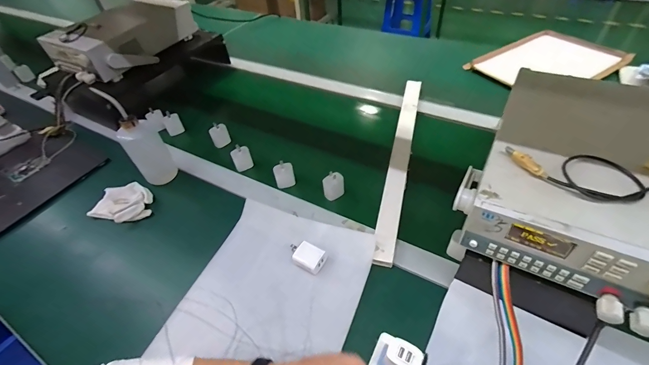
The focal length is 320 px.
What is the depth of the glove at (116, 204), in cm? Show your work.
Edges: (86, 213), (153, 198)
Physical size ≈ 14.9 cm
Size in pixels = √((153 − 86)² + (213 − 198)²) = 69 px
Distance = focal length × physical size ÷ size in pixels = 320 × 14.9 ÷ 69 = 69.1 cm
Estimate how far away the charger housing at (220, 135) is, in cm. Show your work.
Edges: (214, 123), (224, 146)
Physical size ≈ 6.8 cm
Size in pixels = √((224 − 214)² + (146 − 123)²) = 25 px
Distance = focal length × physical size ÷ size in pixels = 320 × 6.8 ÷ 25 = 87.0 cm
